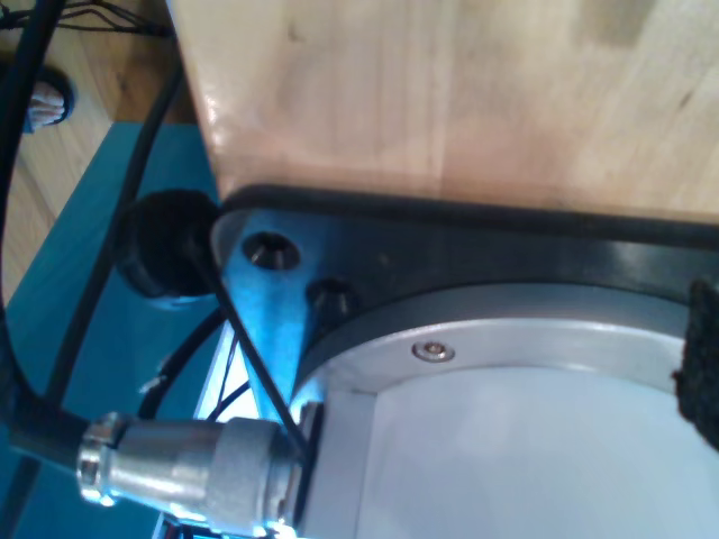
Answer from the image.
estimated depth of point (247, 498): 14 cm.
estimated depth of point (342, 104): 10 cm.
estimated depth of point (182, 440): 15 cm.
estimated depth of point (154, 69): 81 cm.
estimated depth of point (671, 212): 11 cm.
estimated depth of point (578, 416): 12 cm.
